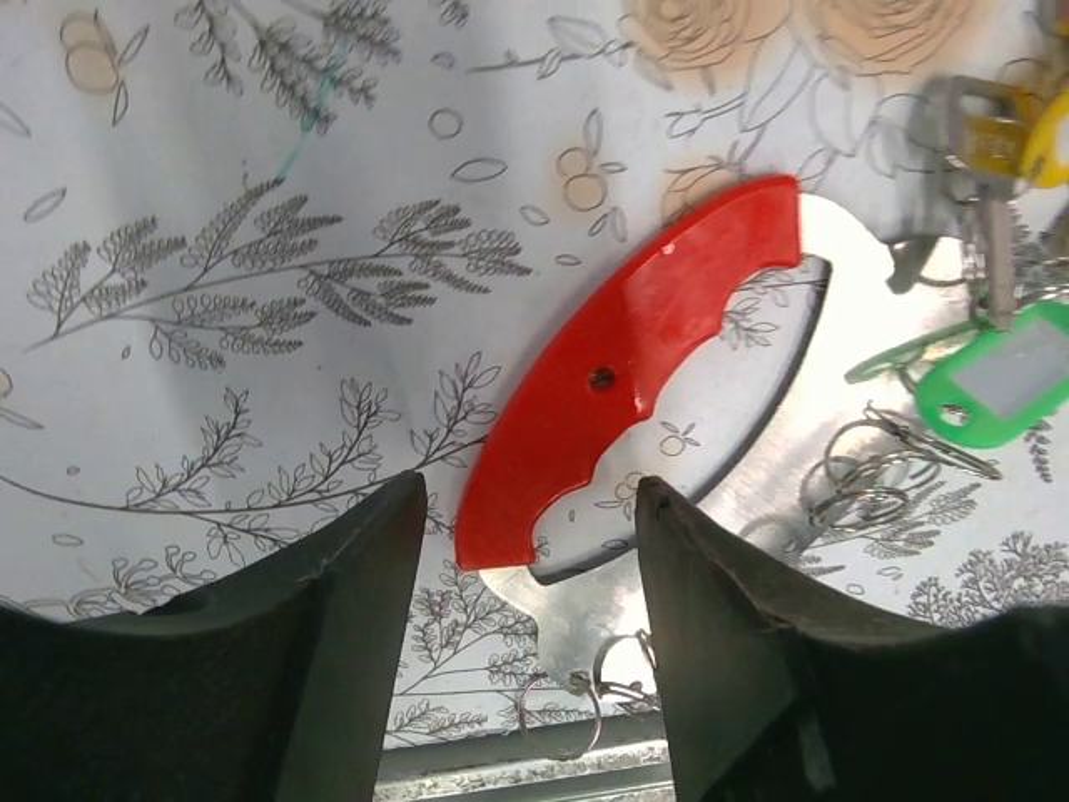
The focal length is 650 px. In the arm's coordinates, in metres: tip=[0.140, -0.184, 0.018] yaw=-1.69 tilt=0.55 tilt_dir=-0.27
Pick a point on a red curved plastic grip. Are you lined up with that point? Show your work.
Red curved plastic grip: at (598, 376)
Going straight down, the gripper lands at: (519, 474)
Error right in the image ≈ 0.019 m
Error up in the image ≈ 0.024 m
Image right, in the arm's axes = (cos(yaw), sin(yaw)) = (cos(-1.69), sin(-1.69)) = (-0.119, -0.993)
Image up, in the arm's axes = (-sin(yaw), cos(yaw)) = (0.993, -0.119)
Move = error right × image right + error up × image up = 0.019 × (-0.119, -0.993) + 0.024 × (0.993, -0.119) = (0.022, -0.022) m
Goal = tip + move = (0.140, -0.184) + (0.022, -0.022) = (0.162, -0.206) m
Length of the move = √(0.022² + (-0.022)²) = 0.031 m
Lined up (within 0.02 m)? 0.031 ≥ 0.02, so no
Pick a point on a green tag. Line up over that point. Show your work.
Green tag: at (989, 391)
Going straight down, the gripper lands at: (519, 474)
Error right in the image ≈ 0.103 m
Error up in the image ≈ 0.024 m
Image right, in the arm's axes = (cos(yaw), sin(yaw)) = (cos(-1.69), sin(-1.69)) = (-0.119, -0.993)
Image up, in the arm's axes = (-sin(yaw), cos(yaw)) = (0.993, -0.119)
Move = error right × image right + error up × image up = 0.103 × (-0.119, -0.993) + 0.024 × (0.993, -0.119) = (0.012, -0.105) m
Goal = tip + move = (0.140, -0.184) + (0.012, -0.105) = (0.152, -0.289) m
Length of the move = √(0.012² + (-0.105)²) = 0.106 m
Lined up to begin with (within 0.02 m)? 0.106 ≥ 0.02, so no
